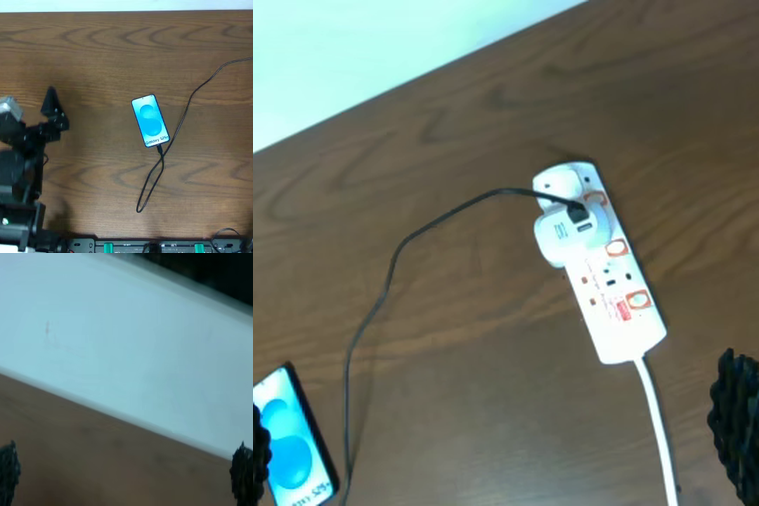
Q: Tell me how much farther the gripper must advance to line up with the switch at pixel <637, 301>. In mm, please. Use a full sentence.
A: Along where the gripper points, the separation between its tips and the switch at pixel <637, 301> is 300 mm.
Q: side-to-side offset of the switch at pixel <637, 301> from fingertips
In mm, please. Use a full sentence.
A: The left/right gap between the gripper fingers and the switch at pixel <637, 301> measures 154 mm to the right.
